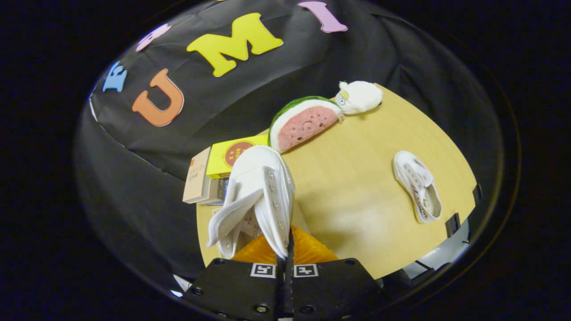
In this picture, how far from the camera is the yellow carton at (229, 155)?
51.7 cm
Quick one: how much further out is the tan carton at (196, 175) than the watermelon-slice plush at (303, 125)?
6.9 cm
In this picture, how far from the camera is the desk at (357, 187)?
37.2 cm
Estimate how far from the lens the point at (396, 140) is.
37.4 cm
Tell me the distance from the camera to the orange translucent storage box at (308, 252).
8.7 cm
